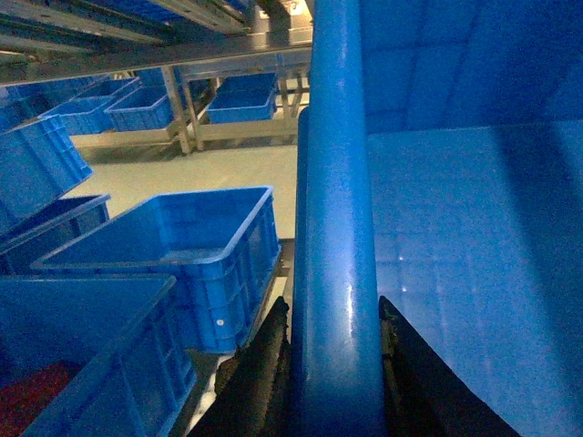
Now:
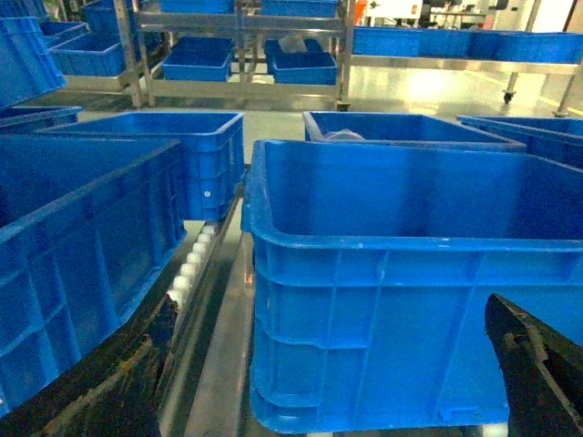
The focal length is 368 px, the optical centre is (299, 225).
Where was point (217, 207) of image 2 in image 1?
[233, 336]
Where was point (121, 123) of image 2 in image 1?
[145, 211]
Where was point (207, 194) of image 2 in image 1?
[220, 323]
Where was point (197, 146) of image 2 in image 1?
[202, 274]
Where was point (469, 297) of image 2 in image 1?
out of view
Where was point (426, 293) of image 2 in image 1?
out of view
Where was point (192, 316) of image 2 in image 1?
out of view
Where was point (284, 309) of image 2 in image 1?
out of view
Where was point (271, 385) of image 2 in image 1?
out of view
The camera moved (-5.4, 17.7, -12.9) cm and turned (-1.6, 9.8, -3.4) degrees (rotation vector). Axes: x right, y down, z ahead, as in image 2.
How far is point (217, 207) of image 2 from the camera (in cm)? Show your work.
Same point in image 1: (233, 336)
Lens distortion: small
Corrected for the turn = (233, 336) rotated by (1.6, -9.8, 3.4) degrees = (160, 324)
Parallax in y = 324 - 207 = 117 px
Pixels from centre = 324 - 225 = 99 px
Depth = (focal length × move down - pixels from centre × move ahead) / parallax = (368 × 17.7 - 99 × (-12.9)) / 117 = (6513.6 - (-1277.1)) / 117 = 7790.7 / 117 = 66.6 cm
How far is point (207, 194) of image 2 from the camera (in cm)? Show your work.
Same point in image 1: (220, 323)
Lens distortion: small
Corrected for the turn = (220, 323) rotated by (1.6, -9.8, 3.4) degrees = (146, 310)
Parallax in y = 310 - 194 = 116 px
Pixels from centre = 310 - 225 = 85 px
Depth = (focal length × move down - pixels from centre × move ahead) / parallax = (368 × 17.7 - 85 × (-12.9)) / 116 = (6513.6 - (-1096.5)) / 116 = 7610.1 / 116 = 65.6 cm
